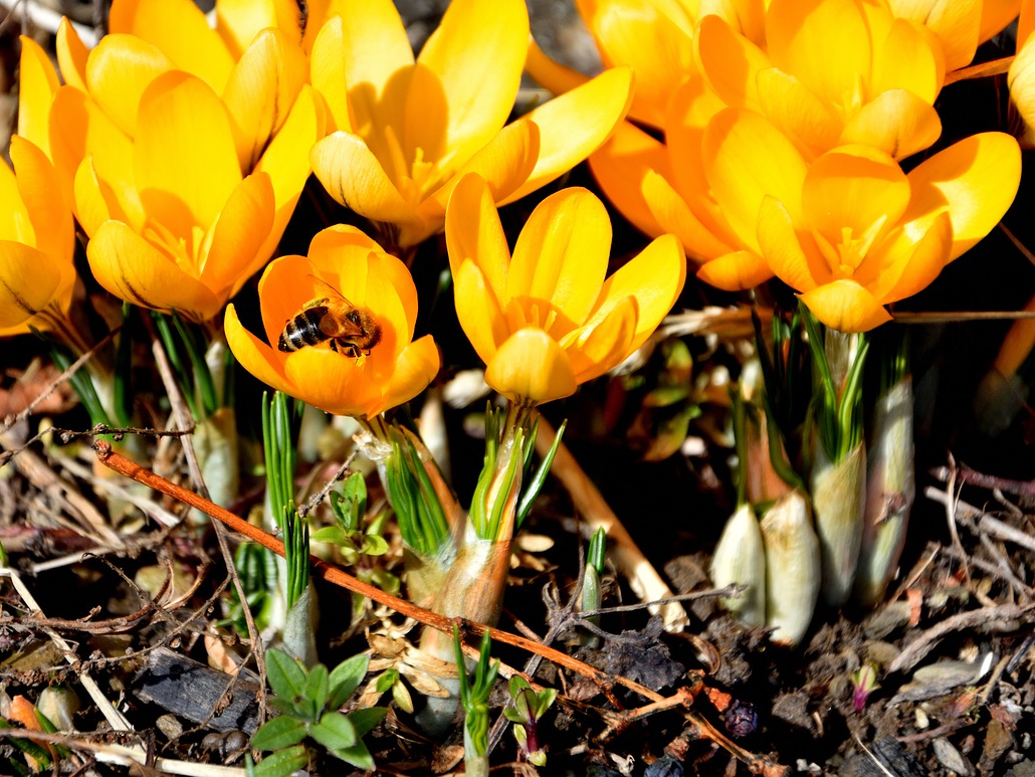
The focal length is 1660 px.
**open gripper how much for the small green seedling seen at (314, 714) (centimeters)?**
The small green seedling seen at (314, 714): about 2.1 cm.

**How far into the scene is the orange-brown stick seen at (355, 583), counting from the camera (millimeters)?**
Somewhere near 236 mm.

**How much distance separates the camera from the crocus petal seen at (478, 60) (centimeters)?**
I'd say 25.3 cm.

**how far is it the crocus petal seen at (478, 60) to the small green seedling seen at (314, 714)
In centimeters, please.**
About 10.1 cm apart.

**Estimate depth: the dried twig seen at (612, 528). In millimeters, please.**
It's roughly 257 mm from the lens.

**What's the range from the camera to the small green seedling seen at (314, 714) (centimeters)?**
Approximately 22.2 cm.

